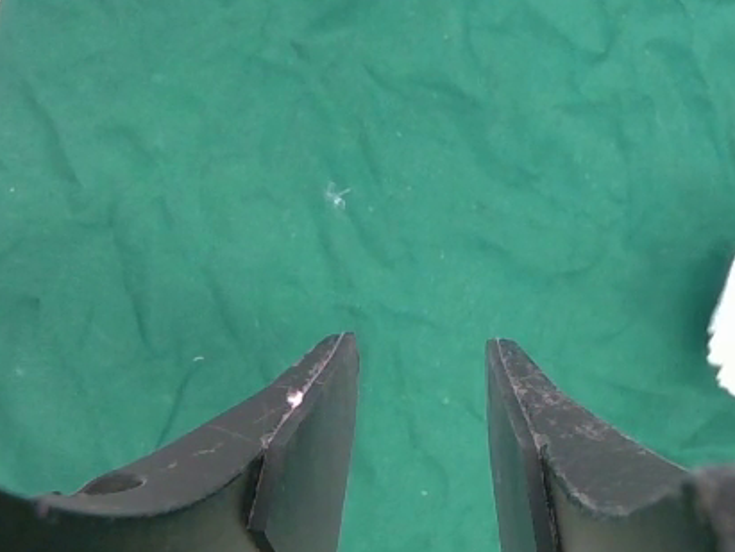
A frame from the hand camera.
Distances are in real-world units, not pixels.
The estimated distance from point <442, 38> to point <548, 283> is 147 millimeters.
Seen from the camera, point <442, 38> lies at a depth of 359 millimeters.
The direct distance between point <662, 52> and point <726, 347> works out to 181 millimeters.
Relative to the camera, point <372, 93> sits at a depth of 350 millimeters.
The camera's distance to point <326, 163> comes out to 346 millimeters.
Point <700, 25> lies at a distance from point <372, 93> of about 223 millimeters.
